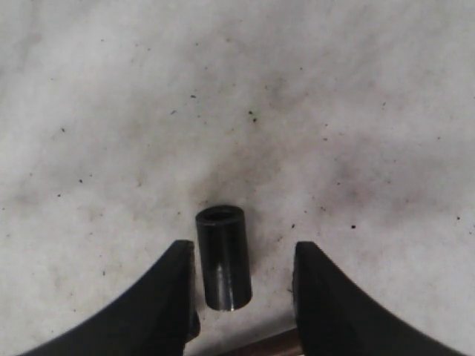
A grasp on the black sleeve located at <222, 259> requires a jaw opening of about 18 millimetres.
The actual length of the black sleeve located at <222, 259> is close to 39 millimetres.
